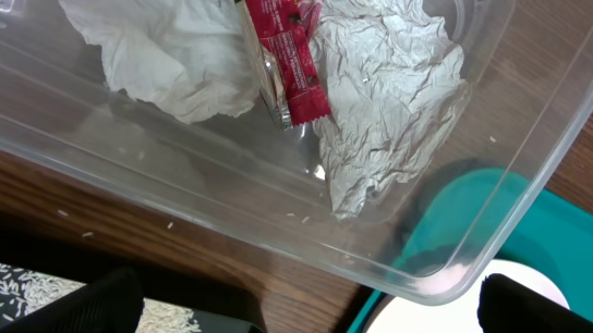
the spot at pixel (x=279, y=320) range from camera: 11 in.
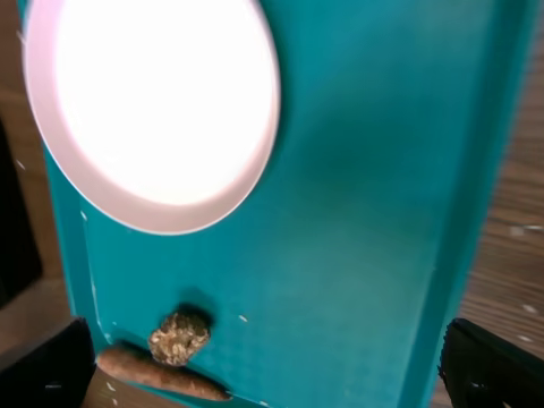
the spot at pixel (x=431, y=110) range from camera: 8 in.
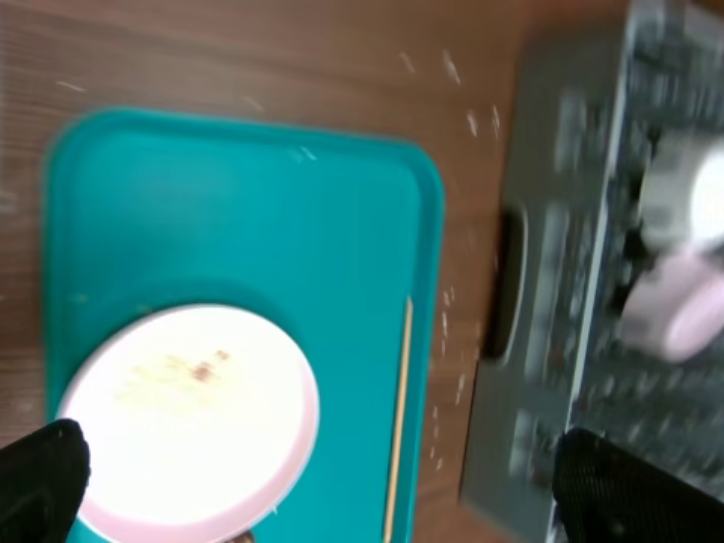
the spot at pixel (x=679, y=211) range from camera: 20 in.
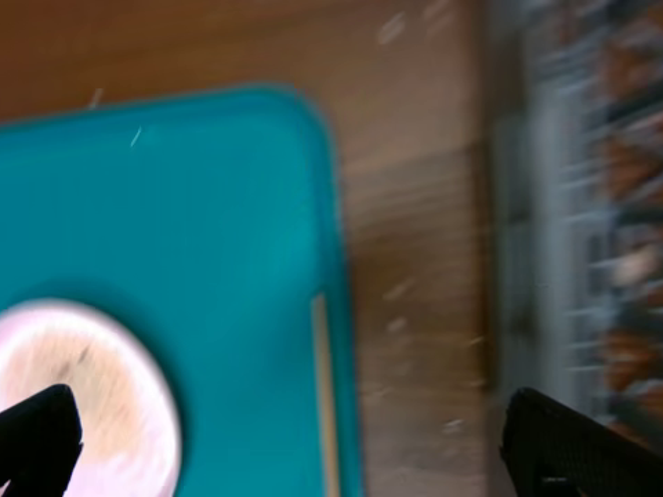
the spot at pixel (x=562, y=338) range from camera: 10 in.
